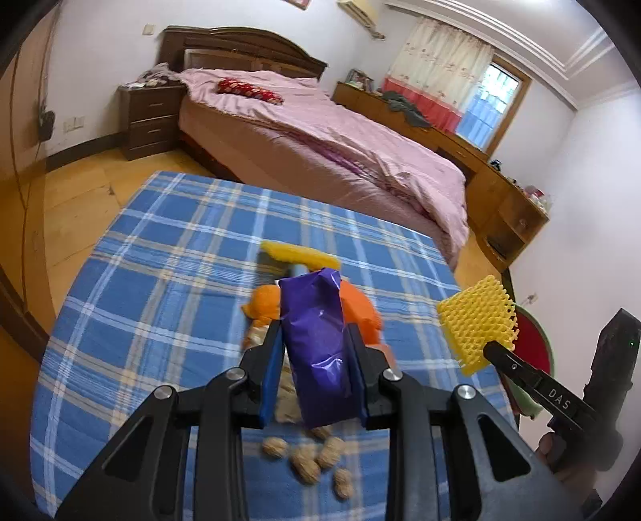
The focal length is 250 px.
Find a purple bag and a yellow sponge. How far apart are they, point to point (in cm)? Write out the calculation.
Purple bag: at (310, 299), depth ~ 11.6 cm
Yellow sponge: at (479, 315), depth ~ 19.7 cm
Gap across the image ~ 16.2 cm
Depth gap = 19.7 - 11.6 = 8.1 cm
Straight-line distance = sqrt(gap across the image**2 + depth gap**2) = sqrt(16.2**2 + 8.1**2) = 18.1 cm
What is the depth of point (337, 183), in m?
0.935
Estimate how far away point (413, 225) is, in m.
0.854
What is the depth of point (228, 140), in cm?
114.8
